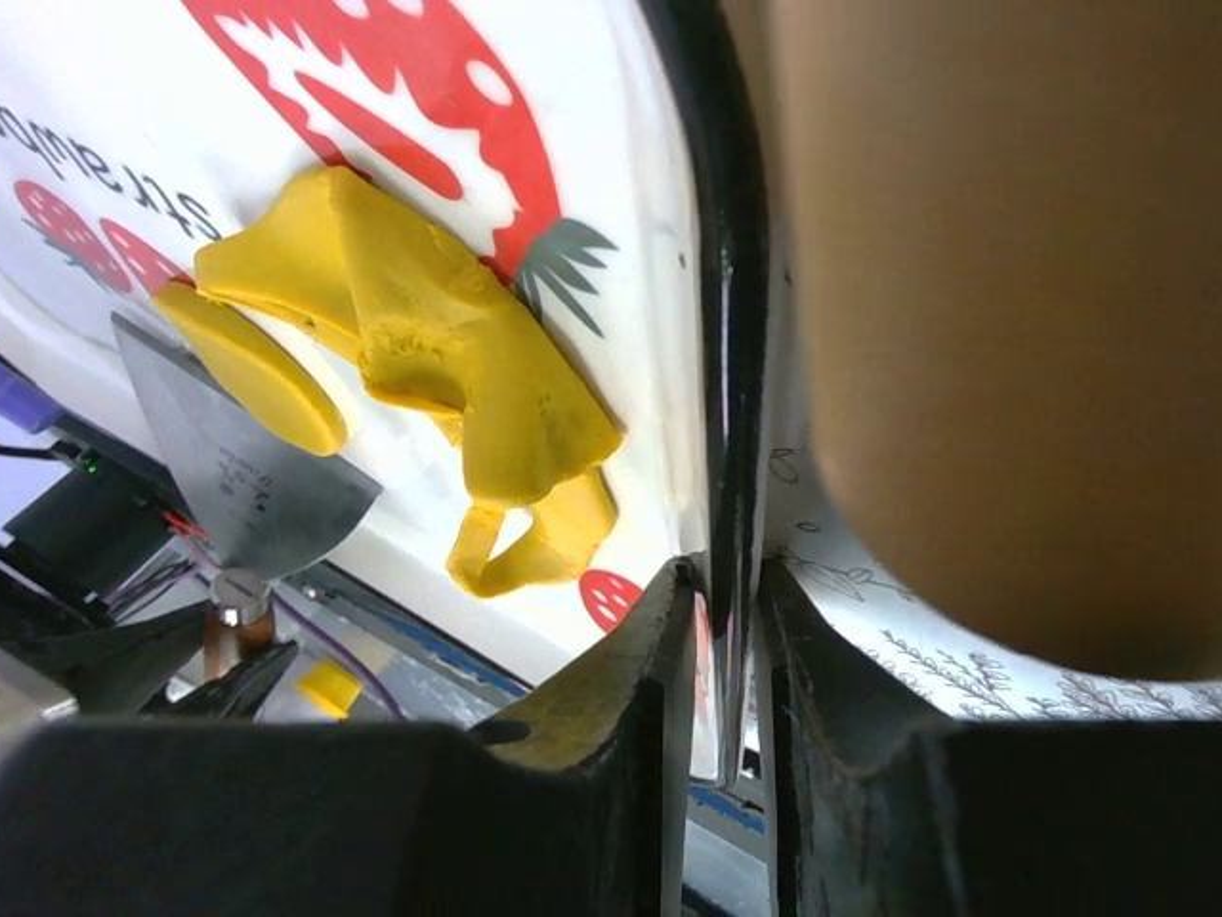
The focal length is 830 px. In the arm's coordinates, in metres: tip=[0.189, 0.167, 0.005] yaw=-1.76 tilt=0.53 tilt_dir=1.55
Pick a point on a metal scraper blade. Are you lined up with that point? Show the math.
Metal scraper blade: at (275, 497)
Spot straight below the gripper: (732, 560)
Gap right in the image: about -0.150 m
Gap up in the image: about -0.072 m, ignoring height (the point only appears above the landing spot because of the viewpoint)
Image right, in the arm's axes = (cos(yaw), sin(yaw)) = (cos(-1.76), sin(-1.76)) = (-0.188, -0.982)
Image up, in the arm's axes = (-sin(yaw), cos(yaw)) = (0.982, -0.188)
Move = gap right * image right + gap up * image up = -0.150 * (-0.188, -0.982) + (-0.072) * (0.982, -0.188) = (-0.043, 0.161) m
Target = tip + move = (0.189, 0.167) + (-0.043, 0.161) = (0.146, 0.328) m
Distance to move = sqrt((-0.043)^2 + 0.161^2) = 0.167 m
Lined up (within 0.02 m)? 0.167 >= 0.02, so no
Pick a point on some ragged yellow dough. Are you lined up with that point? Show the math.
Ragged yellow dough: at (249, 362)
Spot straight below the gripper: (732, 560)
Gap right in the image: about -0.115 m
Gap up in the image: about 0.001 m
Image right, in the arm's axes = (cos(yaw), sin(yaw)) = (cos(-1.76), sin(-1.76)) = (-0.188, -0.982)
Image up, in the arm's axes = (-sin(yaw), cos(yaw)) = (0.982, -0.188)
Move = gap right * image right + gap up * image up = -0.115 * (-0.188, -0.982) + 0.001 * (0.982, -0.188) = (0.023, 0.113) m
Target = tip + move = (0.189, 0.167) + (0.023, 0.113) = (0.212, 0.280) m
Distance to move = sqrt(0.023^2 + 0.113^2) = 0.115 m
Lined up (within 0.02 m)? 0.115 >= 0.02, so no
